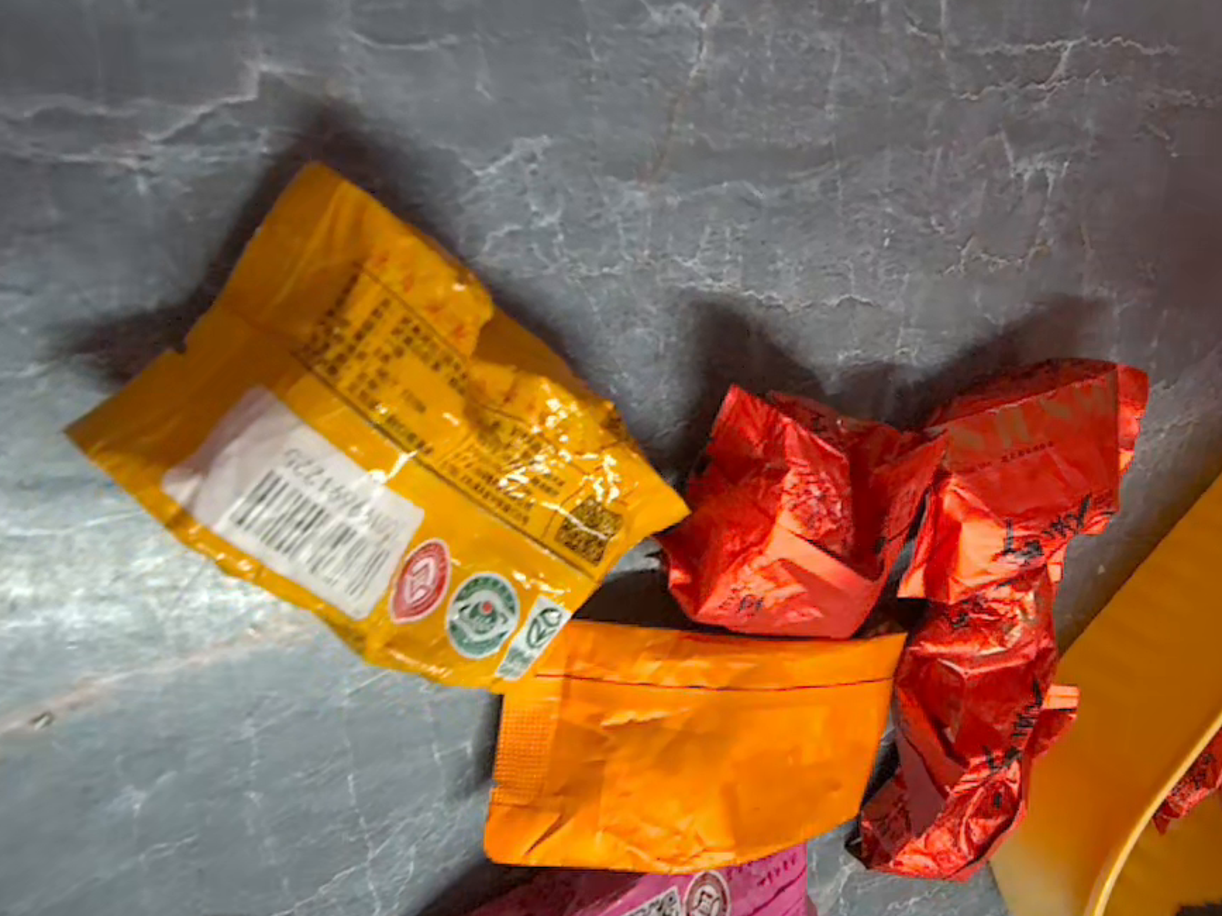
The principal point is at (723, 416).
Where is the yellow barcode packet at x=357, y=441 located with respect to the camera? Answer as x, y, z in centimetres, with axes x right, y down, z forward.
[-5.5, 0.3, 14.7]
